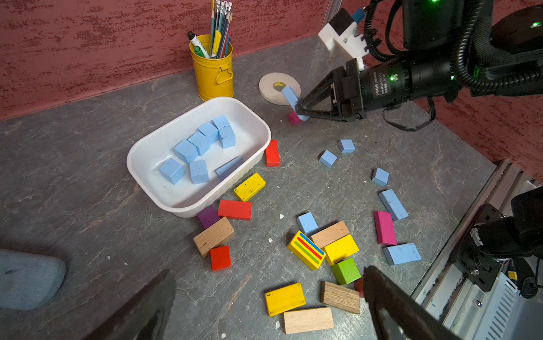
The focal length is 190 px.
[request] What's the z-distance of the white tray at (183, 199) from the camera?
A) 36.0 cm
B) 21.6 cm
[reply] A) 36.0 cm
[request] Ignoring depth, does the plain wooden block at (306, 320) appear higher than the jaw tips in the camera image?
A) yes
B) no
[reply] B) no
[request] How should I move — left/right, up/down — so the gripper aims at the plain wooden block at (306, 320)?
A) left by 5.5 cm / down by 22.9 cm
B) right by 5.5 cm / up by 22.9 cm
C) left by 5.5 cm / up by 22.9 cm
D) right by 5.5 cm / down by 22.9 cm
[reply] D) right by 5.5 cm / down by 22.9 cm
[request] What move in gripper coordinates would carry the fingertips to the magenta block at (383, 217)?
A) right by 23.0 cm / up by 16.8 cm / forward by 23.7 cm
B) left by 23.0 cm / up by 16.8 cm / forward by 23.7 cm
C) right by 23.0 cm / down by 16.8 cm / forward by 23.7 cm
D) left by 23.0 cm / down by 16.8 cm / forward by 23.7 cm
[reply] C) right by 23.0 cm / down by 16.8 cm / forward by 23.7 cm
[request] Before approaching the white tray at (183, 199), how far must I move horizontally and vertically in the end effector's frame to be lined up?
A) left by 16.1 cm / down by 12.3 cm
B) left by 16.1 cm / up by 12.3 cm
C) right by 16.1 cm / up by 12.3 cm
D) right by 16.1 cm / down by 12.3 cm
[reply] A) left by 16.1 cm / down by 12.3 cm
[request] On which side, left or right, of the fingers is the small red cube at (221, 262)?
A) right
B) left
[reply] B) left
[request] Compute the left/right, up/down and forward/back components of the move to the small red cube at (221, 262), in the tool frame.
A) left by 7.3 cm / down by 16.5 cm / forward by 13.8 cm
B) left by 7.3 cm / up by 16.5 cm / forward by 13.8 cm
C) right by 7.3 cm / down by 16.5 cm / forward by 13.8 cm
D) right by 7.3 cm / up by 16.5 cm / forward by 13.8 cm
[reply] A) left by 7.3 cm / down by 16.5 cm / forward by 13.8 cm
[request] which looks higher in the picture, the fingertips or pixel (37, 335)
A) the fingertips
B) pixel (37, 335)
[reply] A) the fingertips
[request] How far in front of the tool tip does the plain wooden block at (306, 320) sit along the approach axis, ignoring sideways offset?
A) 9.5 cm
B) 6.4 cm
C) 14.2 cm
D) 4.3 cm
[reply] A) 9.5 cm
